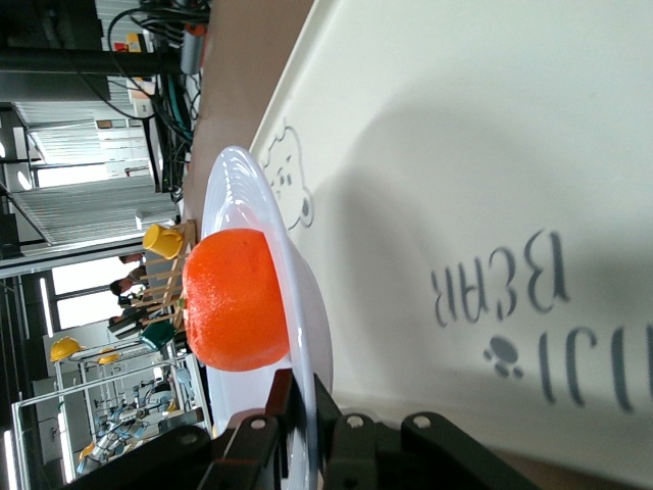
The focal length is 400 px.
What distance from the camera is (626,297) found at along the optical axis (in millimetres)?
128

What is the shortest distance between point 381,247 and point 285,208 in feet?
0.52

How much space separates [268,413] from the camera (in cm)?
12.5

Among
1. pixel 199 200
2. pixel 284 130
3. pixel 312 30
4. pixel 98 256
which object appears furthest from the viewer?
pixel 98 256

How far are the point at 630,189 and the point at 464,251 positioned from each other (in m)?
0.08

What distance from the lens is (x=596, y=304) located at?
137 mm

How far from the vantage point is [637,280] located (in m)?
0.12

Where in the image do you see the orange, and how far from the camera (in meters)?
[232, 298], 0.181 meters

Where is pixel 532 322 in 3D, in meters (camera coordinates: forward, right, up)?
(0.162, 0.084, -0.031)

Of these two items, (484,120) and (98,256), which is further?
(98,256)

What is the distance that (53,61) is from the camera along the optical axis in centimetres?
71.2

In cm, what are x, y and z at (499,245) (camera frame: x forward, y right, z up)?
(17.0, 7.4, 0.0)

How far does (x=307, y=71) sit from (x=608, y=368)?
0.864ft

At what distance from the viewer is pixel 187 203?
100.8cm

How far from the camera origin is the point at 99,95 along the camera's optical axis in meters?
0.81

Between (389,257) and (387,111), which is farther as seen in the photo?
(389,257)

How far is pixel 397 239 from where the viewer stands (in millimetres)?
235

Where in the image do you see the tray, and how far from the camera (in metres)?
[491, 153], 0.166 metres

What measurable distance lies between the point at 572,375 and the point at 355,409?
0.20 metres

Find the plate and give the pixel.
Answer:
(306, 306)
